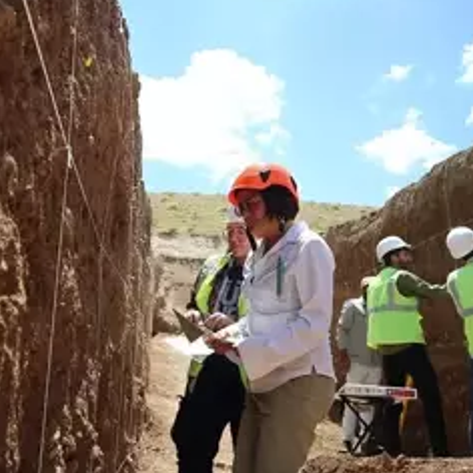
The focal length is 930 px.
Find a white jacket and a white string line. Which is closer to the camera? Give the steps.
White jacket: at (287, 311), depth ≈ 347.9 cm
White string line: at (59, 267), depth ≈ 287.7 cm
Comparison: 287.7 < 347.9
Answer: white string line
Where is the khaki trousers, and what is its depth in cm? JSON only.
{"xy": [279, 439], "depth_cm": 345.8}
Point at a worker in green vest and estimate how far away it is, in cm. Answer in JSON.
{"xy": [207, 403], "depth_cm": 407.9}
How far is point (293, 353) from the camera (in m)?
3.379
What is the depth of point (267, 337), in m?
3.387
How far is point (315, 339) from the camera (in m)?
3.425
